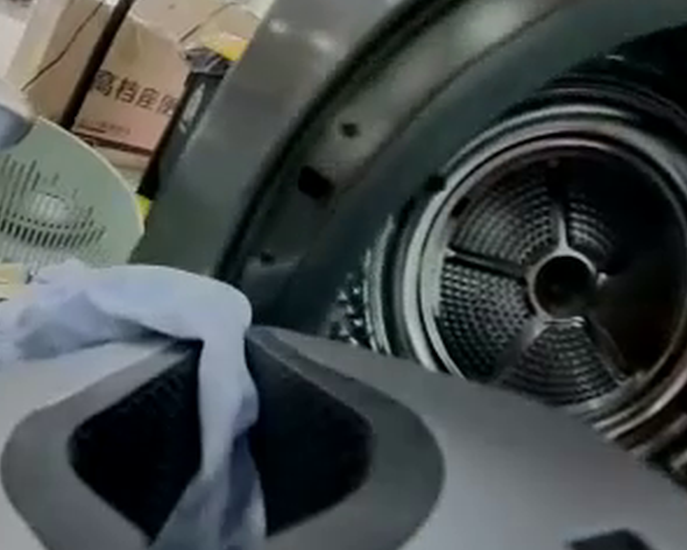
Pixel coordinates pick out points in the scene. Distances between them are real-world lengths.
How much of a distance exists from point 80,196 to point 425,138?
1.520 ft

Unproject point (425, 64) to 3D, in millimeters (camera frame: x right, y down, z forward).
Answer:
(39, -84, 133)

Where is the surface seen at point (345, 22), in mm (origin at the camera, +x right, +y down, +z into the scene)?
(8, -115, 139)

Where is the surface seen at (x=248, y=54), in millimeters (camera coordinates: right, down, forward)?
(-49, -121, 165)

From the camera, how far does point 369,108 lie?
0.146 m

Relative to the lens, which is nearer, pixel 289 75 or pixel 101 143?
pixel 289 75

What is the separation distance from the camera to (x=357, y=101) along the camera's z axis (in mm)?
147

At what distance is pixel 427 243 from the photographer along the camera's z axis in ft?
1.953

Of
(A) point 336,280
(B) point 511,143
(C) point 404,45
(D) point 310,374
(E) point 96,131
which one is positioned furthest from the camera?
(E) point 96,131

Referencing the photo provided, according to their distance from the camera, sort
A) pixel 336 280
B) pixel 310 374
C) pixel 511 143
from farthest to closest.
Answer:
1. pixel 511 143
2. pixel 336 280
3. pixel 310 374

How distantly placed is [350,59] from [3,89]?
16.2 centimetres

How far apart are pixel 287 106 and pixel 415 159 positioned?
0.222 feet

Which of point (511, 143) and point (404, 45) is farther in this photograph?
point (511, 143)

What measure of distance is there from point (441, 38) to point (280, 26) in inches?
3.40

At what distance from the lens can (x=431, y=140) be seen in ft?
0.460

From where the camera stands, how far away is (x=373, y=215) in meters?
0.157

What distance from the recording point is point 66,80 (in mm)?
636

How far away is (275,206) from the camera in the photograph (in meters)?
0.172

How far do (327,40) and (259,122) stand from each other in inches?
2.15

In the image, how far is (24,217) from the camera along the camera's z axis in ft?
1.202

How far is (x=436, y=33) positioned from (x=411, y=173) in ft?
0.199

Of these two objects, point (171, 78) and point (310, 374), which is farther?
point (171, 78)

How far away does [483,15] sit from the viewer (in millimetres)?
120
